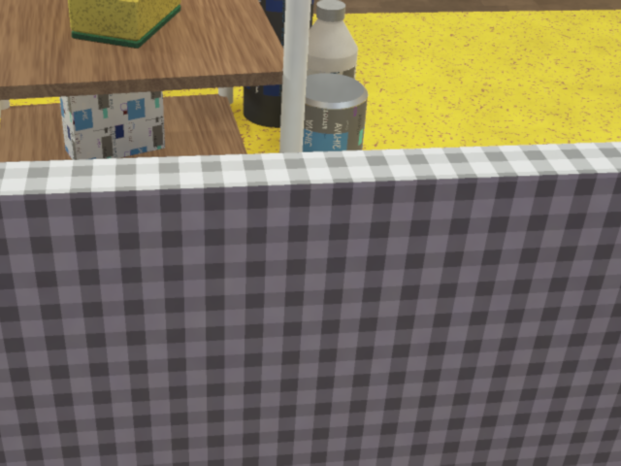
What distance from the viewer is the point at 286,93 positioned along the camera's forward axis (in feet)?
2.254

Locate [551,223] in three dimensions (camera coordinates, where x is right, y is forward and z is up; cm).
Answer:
(8.2, 30.5, 0.3)

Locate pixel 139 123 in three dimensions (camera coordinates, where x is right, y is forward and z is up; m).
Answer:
(-0.177, 0.908, 0.113)

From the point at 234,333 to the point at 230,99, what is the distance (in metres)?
0.772

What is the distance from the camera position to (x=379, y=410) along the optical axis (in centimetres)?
34.5

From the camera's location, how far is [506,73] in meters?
1.174

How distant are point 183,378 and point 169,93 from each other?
79.6 cm

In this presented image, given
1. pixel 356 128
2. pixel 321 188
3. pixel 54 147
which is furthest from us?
pixel 54 147

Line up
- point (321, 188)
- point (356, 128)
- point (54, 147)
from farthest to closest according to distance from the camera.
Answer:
point (54, 147), point (356, 128), point (321, 188)

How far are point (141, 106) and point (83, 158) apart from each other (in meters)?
0.079

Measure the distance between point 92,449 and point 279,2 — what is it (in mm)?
682

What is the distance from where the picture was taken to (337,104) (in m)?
0.828

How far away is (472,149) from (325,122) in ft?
1.760

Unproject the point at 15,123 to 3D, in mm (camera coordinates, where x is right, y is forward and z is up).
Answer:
(-326, 968, 121)

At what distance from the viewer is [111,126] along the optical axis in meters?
0.893

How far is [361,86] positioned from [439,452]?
0.546 meters

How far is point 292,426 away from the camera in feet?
1.124

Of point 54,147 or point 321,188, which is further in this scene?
point 54,147

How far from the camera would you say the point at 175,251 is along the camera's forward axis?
287 millimetres

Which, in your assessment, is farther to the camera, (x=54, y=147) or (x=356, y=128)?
(x=54, y=147)

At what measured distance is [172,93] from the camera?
3.523 ft

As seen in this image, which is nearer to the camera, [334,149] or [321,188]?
[321,188]

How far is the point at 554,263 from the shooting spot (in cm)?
31.6
